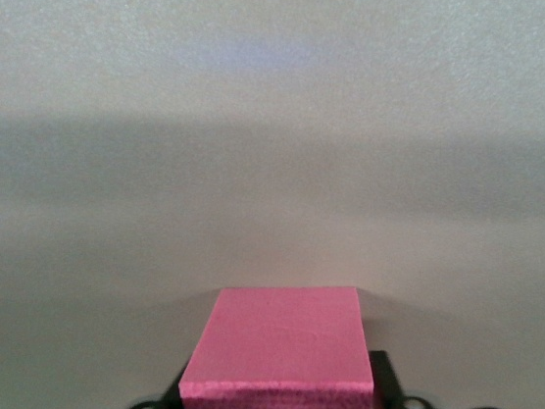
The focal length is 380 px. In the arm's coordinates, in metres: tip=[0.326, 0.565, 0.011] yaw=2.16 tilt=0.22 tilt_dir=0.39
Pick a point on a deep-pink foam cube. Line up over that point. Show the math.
Deep-pink foam cube: pixel (279, 353)
Going straight down, the gripper lands at: (291, 364)
Offset right in the image ≈ 0.001 m
Offset up in the image ≈ 0.030 m
Image right, in the arm's axes = (cos(yaw), sin(yaw)) = (cos(2.16), sin(2.16)) = (-0.556, 0.831)
Image up, in the arm's axes = (-sin(yaw), cos(yaw)) = (-0.831, -0.556)
Move = offset right × image right + offset up × image up = 0.001 × (-0.556, 0.831) + 0.030 × (-0.831, -0.556) = (-0.025, -0.016) m
Target = tip + move = (0.326, 0.565) + (-0.025, -0.016) = (0.301, 0.549) m
Length of the move = √((-0.025)² + (-0.016)²) = 0.030 m
Lined up before the move (within 0.02 m)? 0.030 ≥ 0.02, so no
